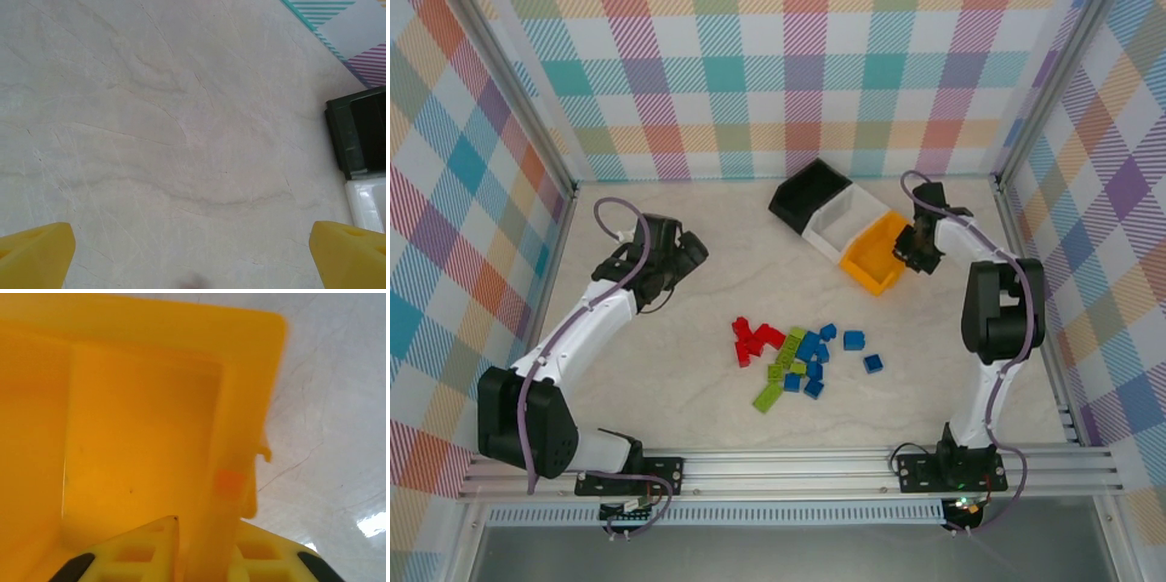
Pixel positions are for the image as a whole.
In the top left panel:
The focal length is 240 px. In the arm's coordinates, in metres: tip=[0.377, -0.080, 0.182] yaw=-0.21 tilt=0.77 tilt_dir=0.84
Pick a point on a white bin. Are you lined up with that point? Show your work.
White bin: pixel (368, 201)
Going straight down, the gripper lands at: (120, 208)
Offset right in the image ≈ 0.316 m
Offset up in the image ≈ 0.002 m
Image right, in the arm's axes = (cos(yaw), sin(yaw)) = (cos(-0.21), sin(-0.21)) = (0.978, -0.208)
Image up, in the arm's axes = (-sin(yaw), cos(yaw)) = (0.208, 0.978)
Move = offset right × image right + offset up × image up = 0.316 × (0.978, -0.208) + 0.002 × (0.208, 0.978) = (0.309, -0.064) m
New position = tip + move = (0.377, -0.080) + (0.309, -0.064) = (0.686, -0.144) m
Length of the move = √(0.309² + (-0.064)²) = 0.316 m
Lined up (within 0.02 m)? 0.316 ≥ 0.02, so no
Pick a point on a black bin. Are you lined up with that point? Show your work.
Black bin: pixel (361, 129)
Going straight down, the gripper lands at: (120, 208)
Offset right in the image ≈ 0.322 m
Offset up in the image ≈ 0.103 m
Image right, in the arm's axes = (cos(yaw), sin(yaw)) = (cos(-0.21), sin(-0.21)) = (0.978, -0.208)
Image up, in the arm's axes = (-sin(yaw), cos(yaw)) = (0.208, 0.978)
Move = offset right × image right + offset up × image up = 0.322 × (0.978, -0.208) + 0.103 × (0.208, 0.978) = (0.336, 0.034) m
New position = tip + move = (0.377, -0.080) + (0.336, 0.034) = (0.713, -0.046) m
Length of the move = √(0.336² + 0.034²) = 0.338 m
Lined up (within 0.02 m)? 0.338 ≥ 0.02, so no
